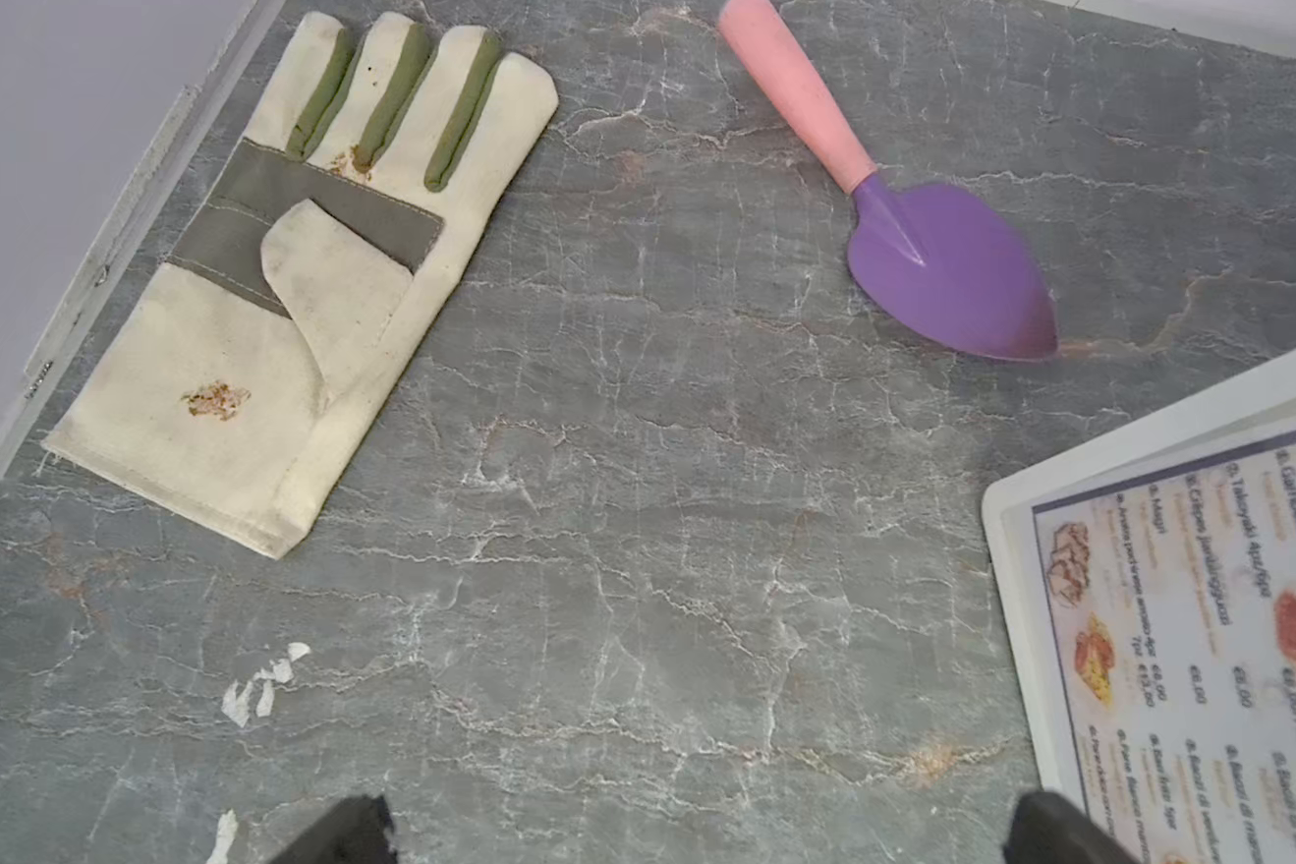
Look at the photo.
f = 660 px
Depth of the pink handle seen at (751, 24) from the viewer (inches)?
12.2

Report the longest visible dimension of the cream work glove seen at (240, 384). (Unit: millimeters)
256

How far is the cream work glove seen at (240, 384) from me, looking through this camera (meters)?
0.303

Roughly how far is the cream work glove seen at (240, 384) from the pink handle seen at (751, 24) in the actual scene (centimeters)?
28.3

